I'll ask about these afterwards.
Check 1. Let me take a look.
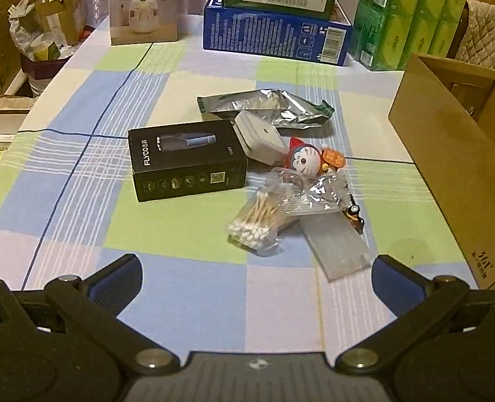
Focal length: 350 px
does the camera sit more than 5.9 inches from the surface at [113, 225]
Yep.

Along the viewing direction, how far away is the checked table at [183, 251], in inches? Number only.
13.5

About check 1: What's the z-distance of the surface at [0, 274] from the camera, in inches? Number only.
11.4

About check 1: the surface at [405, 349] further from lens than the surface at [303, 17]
Nope.

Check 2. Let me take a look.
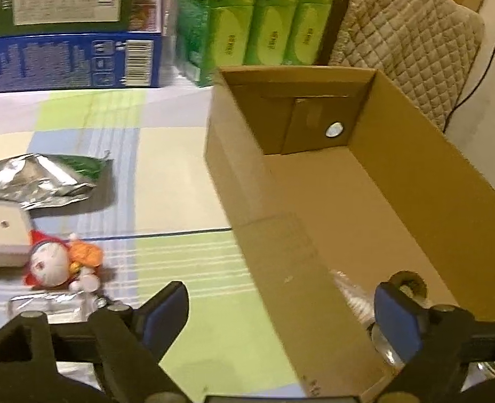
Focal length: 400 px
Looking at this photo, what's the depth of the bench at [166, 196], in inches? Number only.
16.9

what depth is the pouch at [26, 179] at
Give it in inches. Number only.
14.3

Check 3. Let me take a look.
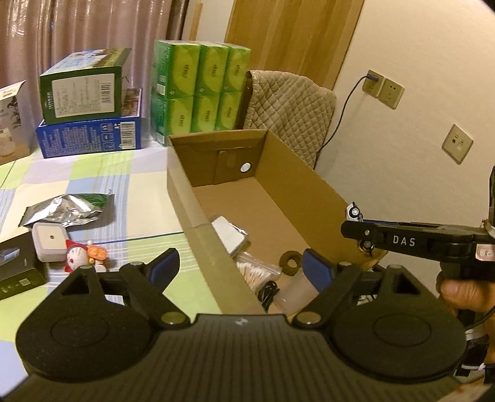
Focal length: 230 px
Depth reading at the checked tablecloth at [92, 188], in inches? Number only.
15.8

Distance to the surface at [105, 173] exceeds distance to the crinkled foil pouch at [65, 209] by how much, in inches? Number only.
5.0

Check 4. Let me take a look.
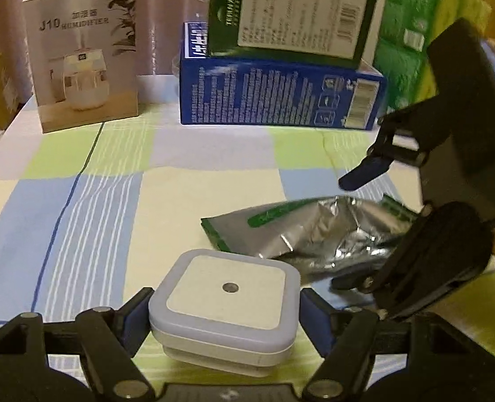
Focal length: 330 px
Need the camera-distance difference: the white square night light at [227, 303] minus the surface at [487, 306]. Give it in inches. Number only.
-5.1

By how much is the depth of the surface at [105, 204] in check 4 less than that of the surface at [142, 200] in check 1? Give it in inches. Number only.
3.4

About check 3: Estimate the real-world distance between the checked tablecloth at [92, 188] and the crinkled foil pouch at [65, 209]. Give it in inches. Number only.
3.9

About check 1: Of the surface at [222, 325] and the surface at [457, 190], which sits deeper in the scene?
surface at [457, 190]

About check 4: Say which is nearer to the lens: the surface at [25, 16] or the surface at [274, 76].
surface at [25, 16]

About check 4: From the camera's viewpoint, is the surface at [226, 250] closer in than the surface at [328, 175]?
Yep.

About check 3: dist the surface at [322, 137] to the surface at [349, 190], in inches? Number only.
9.7

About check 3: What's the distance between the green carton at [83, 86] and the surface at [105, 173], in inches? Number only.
7.9

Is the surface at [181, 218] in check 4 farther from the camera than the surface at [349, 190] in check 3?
Nope.

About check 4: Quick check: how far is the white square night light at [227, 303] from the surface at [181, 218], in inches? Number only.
6.9

